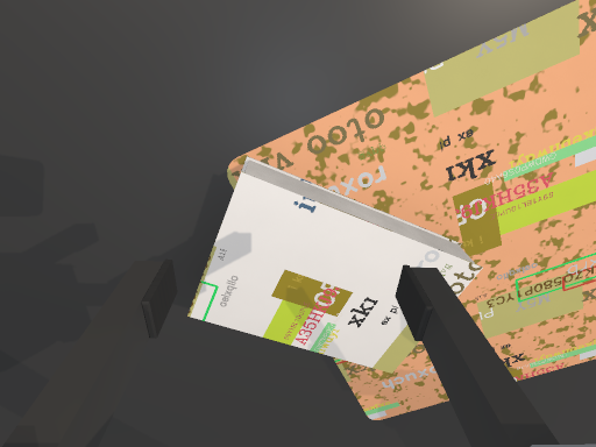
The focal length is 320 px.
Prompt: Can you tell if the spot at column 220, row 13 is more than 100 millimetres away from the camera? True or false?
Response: True.

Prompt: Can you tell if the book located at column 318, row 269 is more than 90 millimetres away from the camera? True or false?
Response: True.

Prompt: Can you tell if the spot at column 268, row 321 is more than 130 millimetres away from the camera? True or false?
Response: True.

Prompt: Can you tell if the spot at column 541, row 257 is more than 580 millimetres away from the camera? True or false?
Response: False.

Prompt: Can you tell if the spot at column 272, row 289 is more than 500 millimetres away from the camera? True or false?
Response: False.

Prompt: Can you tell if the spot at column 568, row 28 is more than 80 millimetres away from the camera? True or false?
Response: True.

